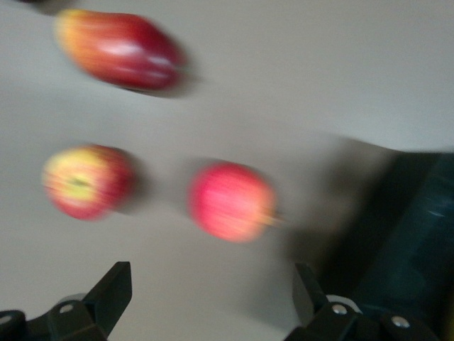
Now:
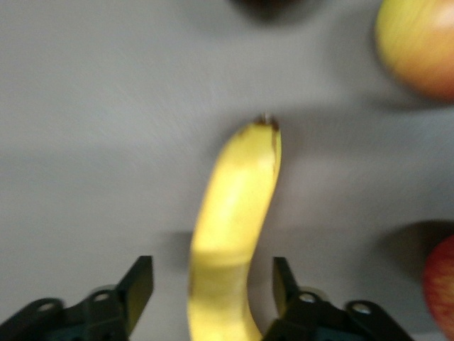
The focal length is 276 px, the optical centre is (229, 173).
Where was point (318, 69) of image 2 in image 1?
[52, 40]
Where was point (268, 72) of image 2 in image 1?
[25, 31]
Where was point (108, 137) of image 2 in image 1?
out of view
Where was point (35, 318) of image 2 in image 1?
on the gripper
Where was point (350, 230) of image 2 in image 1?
[53, 135]
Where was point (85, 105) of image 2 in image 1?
out of view
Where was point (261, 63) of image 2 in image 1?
[22, 24]
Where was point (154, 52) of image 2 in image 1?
out of view
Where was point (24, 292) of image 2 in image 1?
out of view
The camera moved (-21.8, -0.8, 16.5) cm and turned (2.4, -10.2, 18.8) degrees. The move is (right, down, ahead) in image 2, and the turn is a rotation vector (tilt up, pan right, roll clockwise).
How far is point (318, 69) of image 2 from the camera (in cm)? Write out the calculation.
In image 1: (52, 40)
Lens distortion: small
Without the rotation = (52, 40) rotated by (-2.4, 10.2, -18.8) degrees = (89, 115)
Shift in x = 89 − 318 = -229 px
Pixels from centre = 89 − 229 = -140 px
Depth = (focal length × move right − pixels from centre × move ahead) / shift = (276 × (-21.8) − (-140) × 16.5) / (-229) = (-6016.8 − (-2310)) / (-229) = -3706.8 / (-229) = 16.2 cm
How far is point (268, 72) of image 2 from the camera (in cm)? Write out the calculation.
In image 1: (25, 31)
Lens distortion: small
Without the rotation = (25, 31) rotated by (-2.4, 10.2, -18.8) degrees = (67, 116)
Shift in x = 67 − 268 = -201 px
Pixels from centre = 67 − 229 = -162 px
Depth = (focal length × move right − pixels from centre × move ahead) / shift = (276 × (-21.8) − (-162) × 16.5) / (-201) = (-6016.8 − (-2673)) / (-201) = -3343.8 / (-201) = 16.6 cm
